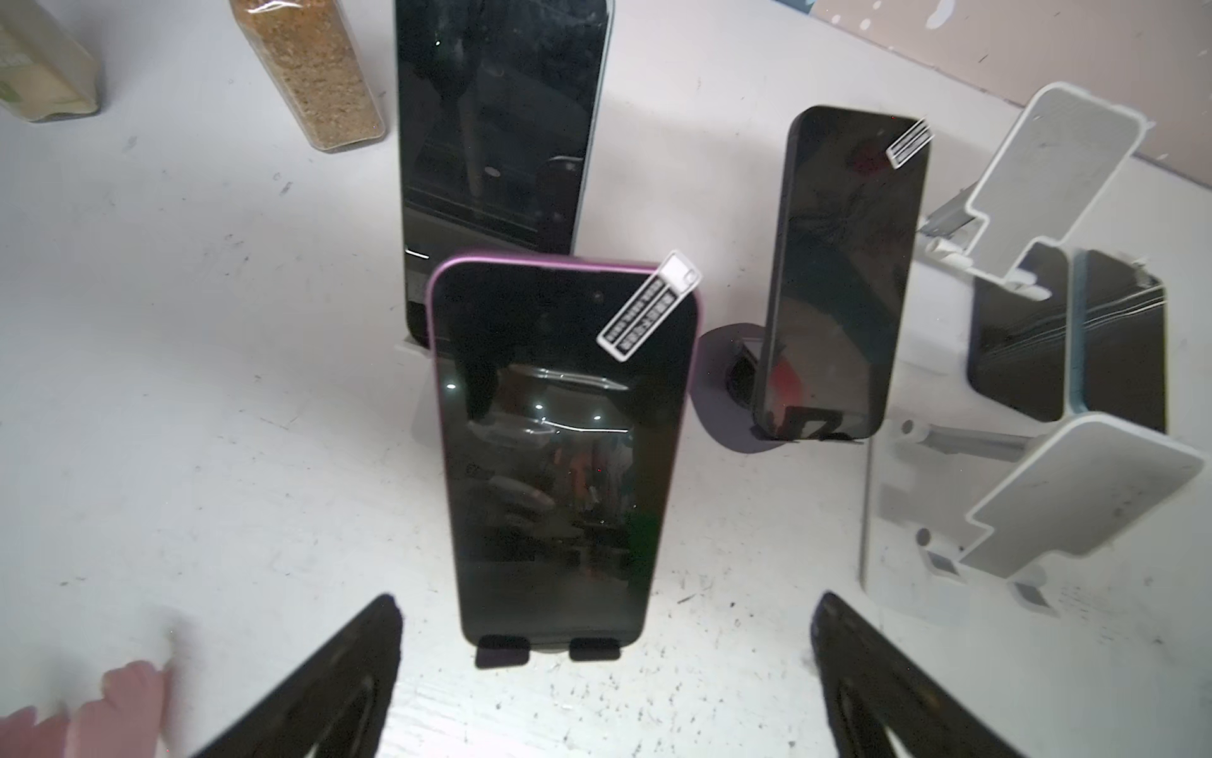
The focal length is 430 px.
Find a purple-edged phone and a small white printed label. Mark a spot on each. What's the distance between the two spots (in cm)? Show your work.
Purple-edged phone: pixel (562, 422), depth ≈ 12.4 cm
Small white printed label: pixel (671, 282), depth ≈ 10.8 cm
Gap across the image ≈ 4.5 cm
Depth gap = 12.4 − 10.8 = 1.6 cm
Distance = √(gap across the image² + depth gap²) = √(4.5² + 1.6²) = 4.8 cm
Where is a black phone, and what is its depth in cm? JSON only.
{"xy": [852, 201], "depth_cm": 20.0}
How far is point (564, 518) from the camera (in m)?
0.14
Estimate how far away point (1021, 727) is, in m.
0.25
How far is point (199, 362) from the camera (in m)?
0.24
